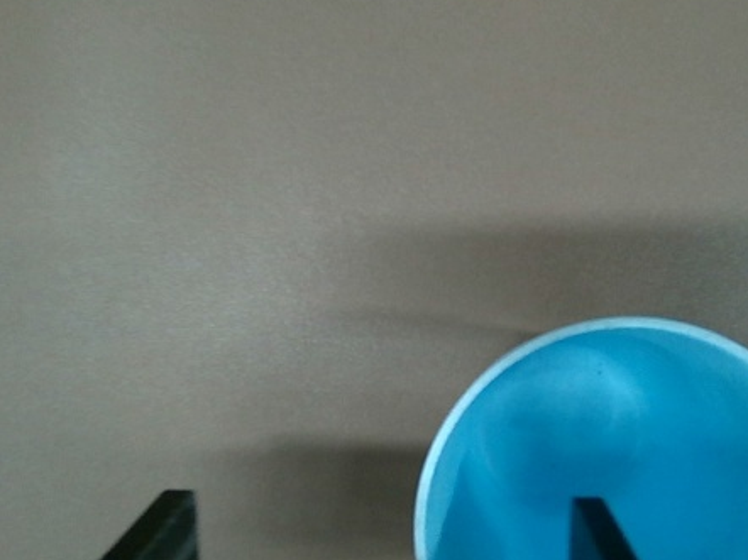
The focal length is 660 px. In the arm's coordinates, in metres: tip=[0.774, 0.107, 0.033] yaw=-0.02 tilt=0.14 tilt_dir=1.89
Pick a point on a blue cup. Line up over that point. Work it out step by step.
Blue cup: at (654, 417)
Spot straight below the gripper: (396, 488)
Error right in the picture ≈ 0.076 m
Error up in the picture ≈ 0.022 m
Picture right, in the arm's axes = (cos(yaw), sin(yaw)) = (cos(-0.02), sin(-0.02)) = (1.000, -0.020)
Picture up, in the arm's axes = (-sin(yaw), cos(yaw)) = (0.020, 1.000)
Move = error right * picture right + error up * picture up = 0.076 * (1.000, -0.020) + 0.022 * (0.020, 1.000) = (0.076, 0.020) m
Target = tip + move = (0.774, 0.107) + (0.076, 0.020) = (0.850, 0.127) m
Length of the move = sqrt(0.076^2 + 0.020^2) = 0.079 m
Lined up to begin with (within 0.02 m)? 0.079 >= 0.02, so no
